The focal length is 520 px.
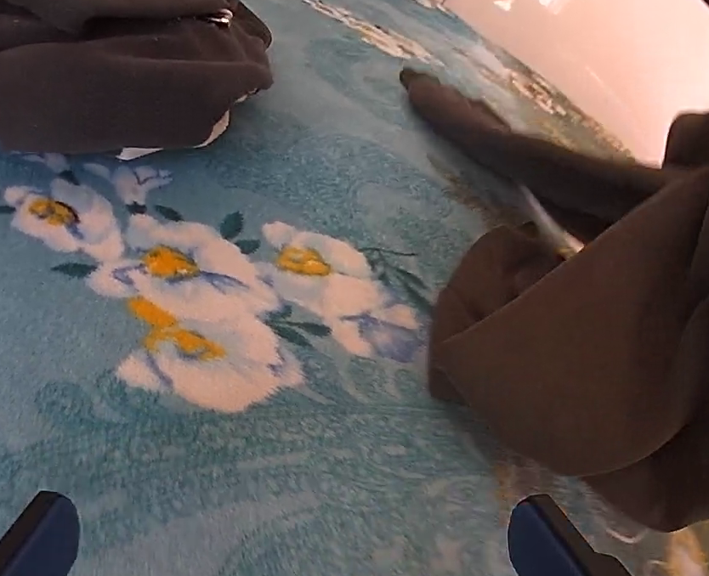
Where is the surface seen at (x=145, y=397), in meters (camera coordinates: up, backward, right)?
(-0.040, -0.180, -0.077)

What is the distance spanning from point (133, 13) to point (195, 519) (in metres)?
0.227

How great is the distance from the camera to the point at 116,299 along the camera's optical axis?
0.202 metres

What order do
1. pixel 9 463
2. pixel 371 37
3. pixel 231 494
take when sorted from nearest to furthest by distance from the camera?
pixel 9 463
pixel 231 494
pixel 371 37

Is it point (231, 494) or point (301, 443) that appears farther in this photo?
point (301, 443)

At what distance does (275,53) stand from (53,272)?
0.338m

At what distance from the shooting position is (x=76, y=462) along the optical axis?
15.0 cm

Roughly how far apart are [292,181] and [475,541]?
0.228 m

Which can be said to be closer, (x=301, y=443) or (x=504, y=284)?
(x=301, y=443)

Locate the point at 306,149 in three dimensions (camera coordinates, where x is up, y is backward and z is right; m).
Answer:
(0.097, -0.353, -0.032)

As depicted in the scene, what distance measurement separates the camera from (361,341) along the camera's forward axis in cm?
25.3

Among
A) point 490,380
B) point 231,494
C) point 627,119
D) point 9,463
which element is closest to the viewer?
point 9,463

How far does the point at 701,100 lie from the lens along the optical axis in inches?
53.38

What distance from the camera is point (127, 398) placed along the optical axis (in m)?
0.176

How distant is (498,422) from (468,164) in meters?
0.311

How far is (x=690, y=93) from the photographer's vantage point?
135.3 centimetres

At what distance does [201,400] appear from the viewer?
0.625 feet

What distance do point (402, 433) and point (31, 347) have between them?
0.161m

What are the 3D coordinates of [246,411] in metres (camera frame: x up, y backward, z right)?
(-0.048, -0.196, -0.042)

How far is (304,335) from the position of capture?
238 mm

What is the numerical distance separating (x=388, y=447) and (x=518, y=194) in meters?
0.352

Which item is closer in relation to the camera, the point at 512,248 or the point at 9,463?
the point at 9,463

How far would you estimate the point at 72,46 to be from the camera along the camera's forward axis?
0.198 m
